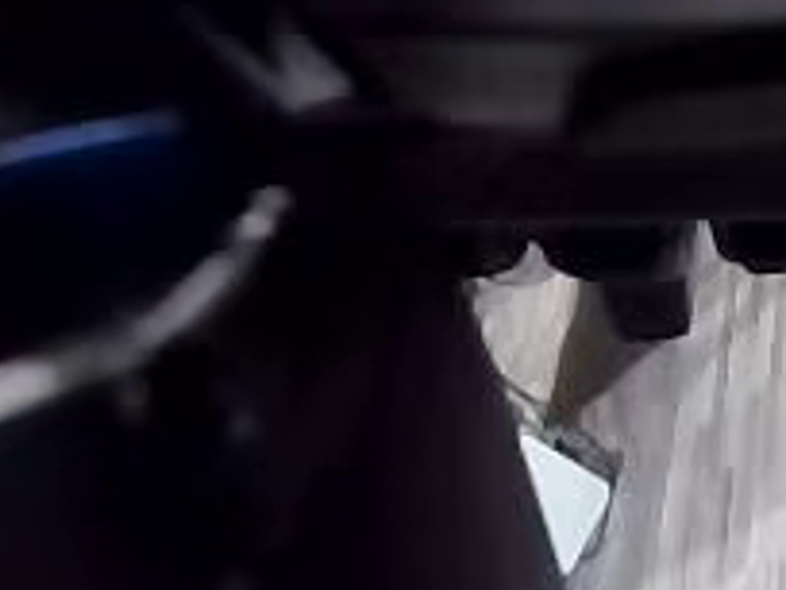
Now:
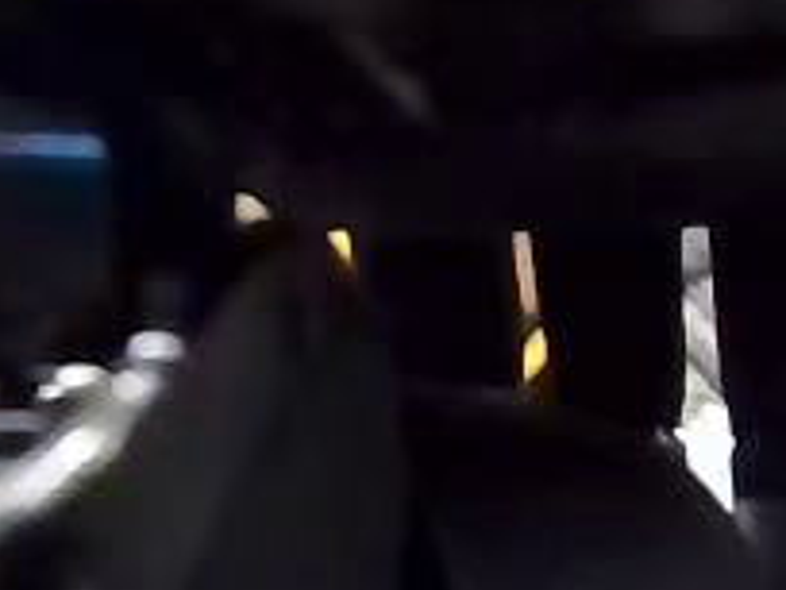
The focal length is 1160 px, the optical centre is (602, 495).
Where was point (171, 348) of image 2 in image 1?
moved
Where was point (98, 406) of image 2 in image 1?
moved
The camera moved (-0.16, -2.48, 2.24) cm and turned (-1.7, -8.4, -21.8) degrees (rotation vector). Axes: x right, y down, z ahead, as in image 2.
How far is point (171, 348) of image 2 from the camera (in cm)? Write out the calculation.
In image 1: it moved, so can't triangulate
Depth: about 5.1 cm
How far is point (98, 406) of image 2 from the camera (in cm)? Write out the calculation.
In image 1: it moved, so can't triangulate
Depth: about 4.8 cm
